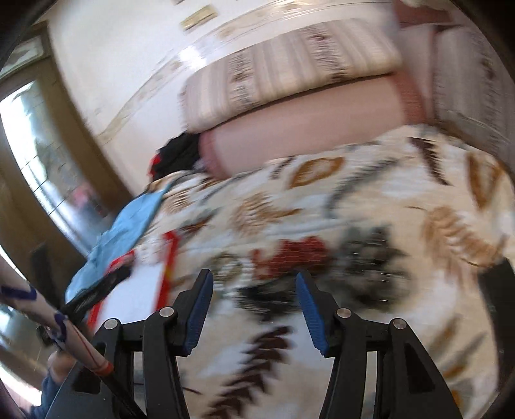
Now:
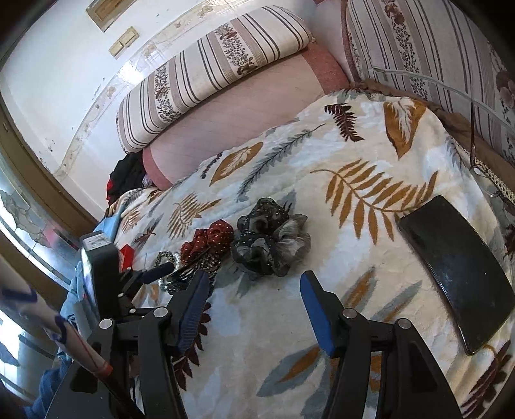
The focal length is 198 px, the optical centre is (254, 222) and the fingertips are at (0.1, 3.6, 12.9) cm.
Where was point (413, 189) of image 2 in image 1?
[490, 248]
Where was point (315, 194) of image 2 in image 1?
[412, 231]
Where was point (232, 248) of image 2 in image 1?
[333, 273]
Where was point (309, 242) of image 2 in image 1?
[408, 281]
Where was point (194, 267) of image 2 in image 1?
[285, 284]
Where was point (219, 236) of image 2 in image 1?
[319, 256]
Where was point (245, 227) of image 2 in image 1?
[355, 253]
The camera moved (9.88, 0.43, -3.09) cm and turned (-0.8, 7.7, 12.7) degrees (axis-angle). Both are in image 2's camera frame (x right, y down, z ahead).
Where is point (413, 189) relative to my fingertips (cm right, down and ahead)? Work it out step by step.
Same point in image 1: (490, 248)
Lens distortion: too large to triangulate
Depth by eye ≈ 18.4 cm
Right of the camera ≈ 19.7 cm
Down from the camera ≈ -4.0 cm
Offset = (right, down, depth) − fingertips = (19.7, -4.0, 18.4) − (0.1, 3.6, 12.9) = (19.6, -7.6, 5.5) cm
Between the fingers? no
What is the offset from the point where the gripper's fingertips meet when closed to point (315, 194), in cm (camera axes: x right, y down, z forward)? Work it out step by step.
Same point in image 1: (412, 231)
Lens distortion: too large to triangulate
Depth by eye ≈ 26.5 cm
Right of the camera ≈ 8.5 cm
Down from the camera ≈ -3.9 cm
Offset = (right, down, depth) − fingertips = (8.5, -3.9, 26.5) − (0.1, 3.6, 12.9) = (8.4, -7.5, 13.6) cm
Between the fingers? no
